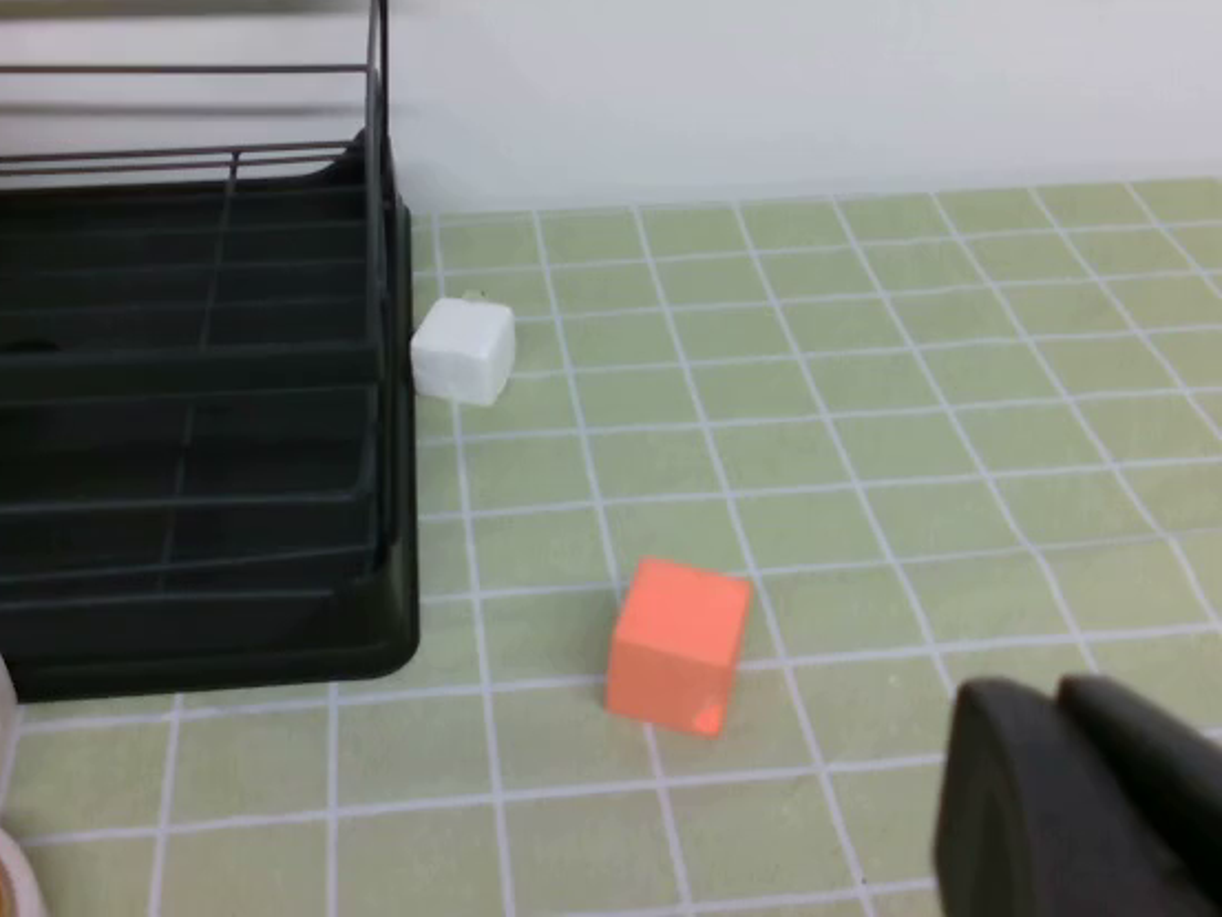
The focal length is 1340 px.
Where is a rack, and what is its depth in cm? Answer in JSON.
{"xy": [138, 496], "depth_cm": 48.8}
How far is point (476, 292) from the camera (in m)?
0.61
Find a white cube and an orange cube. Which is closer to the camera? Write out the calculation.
White cube: at (462, 352), depth: about 54.5 cm
Orange cube: at (679, 641), depth: about 41.1 cm
Comparison: 41.1 < 54.5
Closer to the camera: orange cube
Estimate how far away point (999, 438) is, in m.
0.54
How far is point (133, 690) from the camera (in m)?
0.43
